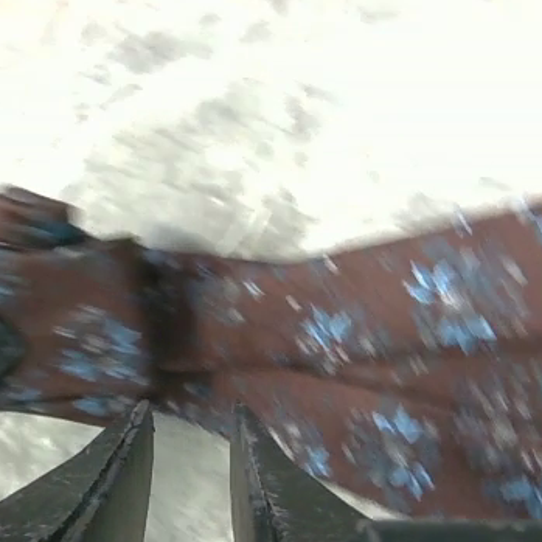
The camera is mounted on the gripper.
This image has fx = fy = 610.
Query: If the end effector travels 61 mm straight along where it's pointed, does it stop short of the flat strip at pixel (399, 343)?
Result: no
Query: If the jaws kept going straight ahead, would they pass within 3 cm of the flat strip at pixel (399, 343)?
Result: no
